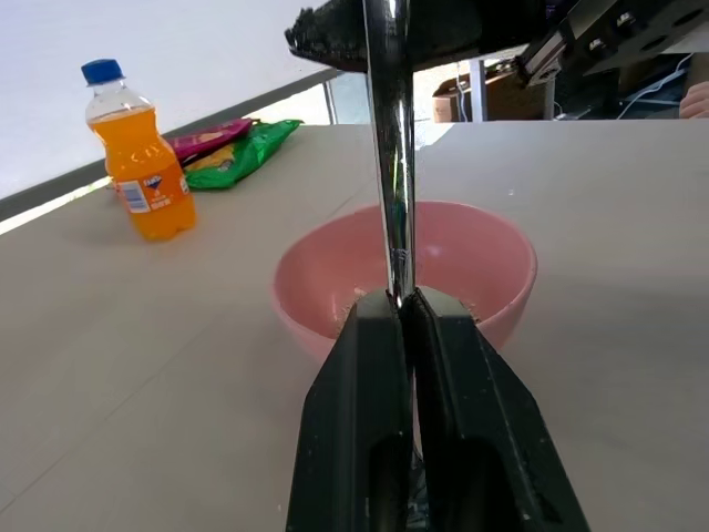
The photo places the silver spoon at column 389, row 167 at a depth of 88 mm.
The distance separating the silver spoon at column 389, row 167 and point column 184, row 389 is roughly 209 mm.
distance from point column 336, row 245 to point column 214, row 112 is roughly 830 mm
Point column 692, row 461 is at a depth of 162 mm.
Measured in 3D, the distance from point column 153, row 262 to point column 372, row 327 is 365 mm.
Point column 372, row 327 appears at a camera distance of 77 mm.
